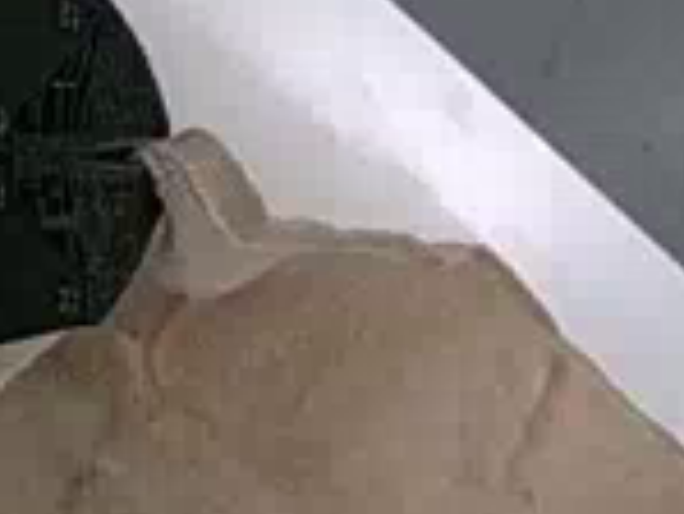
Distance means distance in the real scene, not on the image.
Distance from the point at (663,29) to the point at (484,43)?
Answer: Roughly 524 mm
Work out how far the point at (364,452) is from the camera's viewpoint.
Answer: Roughly 417 mm
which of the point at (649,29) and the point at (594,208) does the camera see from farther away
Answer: The point at (649,29)
